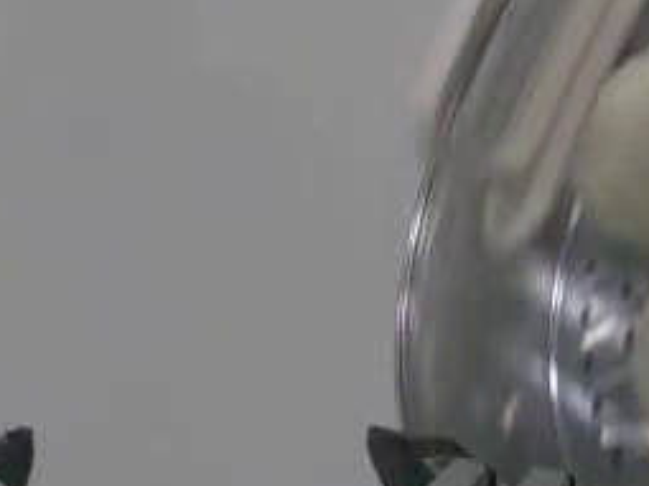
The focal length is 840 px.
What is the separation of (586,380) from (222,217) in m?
0.301

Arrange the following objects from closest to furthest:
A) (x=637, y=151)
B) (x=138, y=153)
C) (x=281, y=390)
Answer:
(x=637, y=151) → (x=138, y=153) → (x=281, y=390)

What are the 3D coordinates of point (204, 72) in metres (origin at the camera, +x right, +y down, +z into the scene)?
(-0.083, -0.117, 0.569)

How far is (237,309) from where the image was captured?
601 mm

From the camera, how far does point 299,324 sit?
2.011ft

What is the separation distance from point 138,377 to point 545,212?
1.069 ft

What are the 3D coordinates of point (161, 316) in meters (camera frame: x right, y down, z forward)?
(-0.117, 0.053, 0.589)

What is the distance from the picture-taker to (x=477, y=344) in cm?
36.8

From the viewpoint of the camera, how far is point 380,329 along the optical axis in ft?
2.060

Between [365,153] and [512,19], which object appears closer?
[512,19]

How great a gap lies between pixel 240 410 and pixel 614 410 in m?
0.330

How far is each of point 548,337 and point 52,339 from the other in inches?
13.80

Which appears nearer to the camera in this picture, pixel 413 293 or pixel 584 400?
pixel 584 400

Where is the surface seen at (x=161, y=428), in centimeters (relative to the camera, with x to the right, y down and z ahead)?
(-12.0, 13.6, 60.2)

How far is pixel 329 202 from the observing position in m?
0.603

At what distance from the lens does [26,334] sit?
0.570 metres

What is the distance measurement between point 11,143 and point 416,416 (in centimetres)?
35.4

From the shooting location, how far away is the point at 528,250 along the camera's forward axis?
385mm

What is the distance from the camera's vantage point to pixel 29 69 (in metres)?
0.544

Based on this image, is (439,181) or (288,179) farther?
(288,179)

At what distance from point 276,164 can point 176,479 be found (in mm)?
243

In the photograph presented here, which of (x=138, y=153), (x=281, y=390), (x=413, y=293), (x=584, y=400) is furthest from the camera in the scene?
(x=281, y=390)

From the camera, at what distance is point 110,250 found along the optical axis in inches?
22.61
